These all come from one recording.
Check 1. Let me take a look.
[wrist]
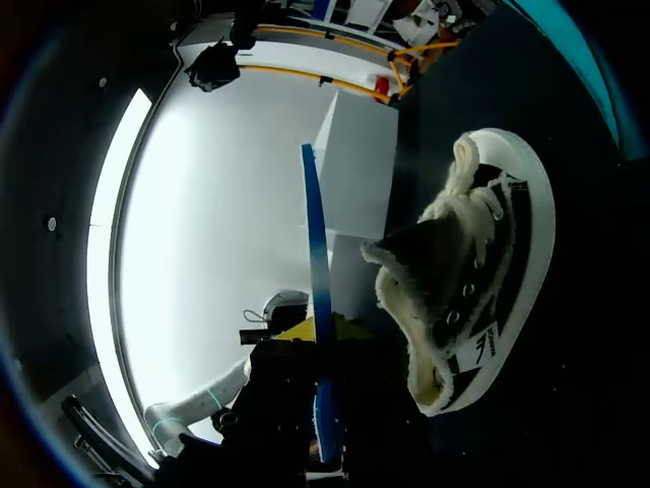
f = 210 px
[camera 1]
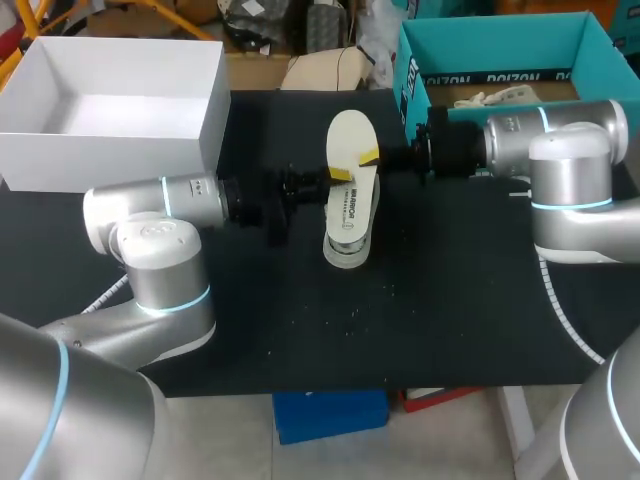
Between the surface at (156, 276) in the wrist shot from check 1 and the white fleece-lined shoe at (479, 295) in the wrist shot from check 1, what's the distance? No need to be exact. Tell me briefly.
My estimate is 1933 mm.
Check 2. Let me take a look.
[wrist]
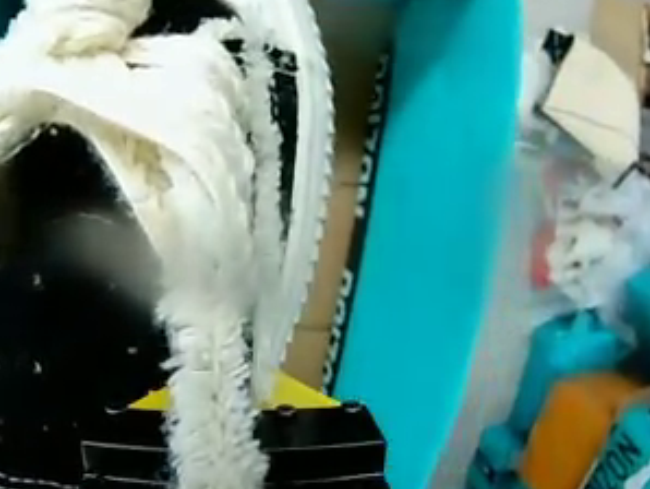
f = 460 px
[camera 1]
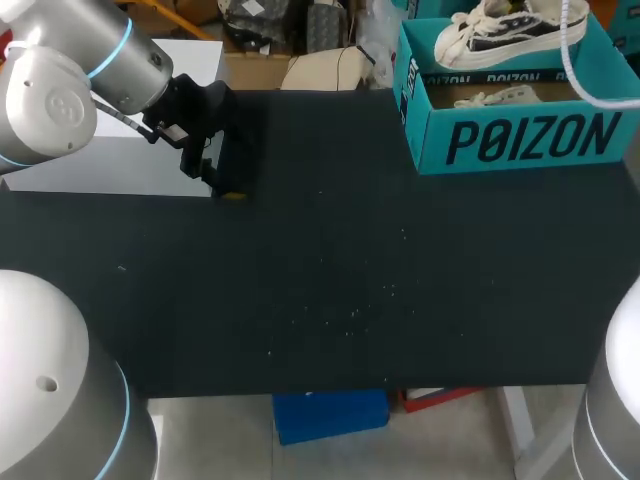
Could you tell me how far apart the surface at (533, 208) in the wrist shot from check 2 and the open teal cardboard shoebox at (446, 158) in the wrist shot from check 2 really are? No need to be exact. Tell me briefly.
Somewhere around 1036 mm.
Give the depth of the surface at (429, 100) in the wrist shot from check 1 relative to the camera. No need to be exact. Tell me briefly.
Its depth is about 280 mm.
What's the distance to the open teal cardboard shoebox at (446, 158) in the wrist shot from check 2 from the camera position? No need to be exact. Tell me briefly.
Roughly 229 mm.
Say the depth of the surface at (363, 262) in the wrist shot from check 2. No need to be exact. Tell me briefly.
The camera is 308 mm from the surface at (363, 262) in the wrist shot from check 2.
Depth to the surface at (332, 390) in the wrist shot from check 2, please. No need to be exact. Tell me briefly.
Maybe 332 mm.
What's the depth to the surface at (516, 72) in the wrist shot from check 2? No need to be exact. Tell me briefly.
180 mm.
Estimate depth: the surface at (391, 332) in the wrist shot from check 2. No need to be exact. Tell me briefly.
267 mm.
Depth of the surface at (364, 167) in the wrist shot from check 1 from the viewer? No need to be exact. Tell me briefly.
383 mm or so.
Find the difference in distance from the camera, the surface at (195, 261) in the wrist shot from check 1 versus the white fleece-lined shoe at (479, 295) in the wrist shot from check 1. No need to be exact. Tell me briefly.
Roughly 1307 mm farther from the camera.
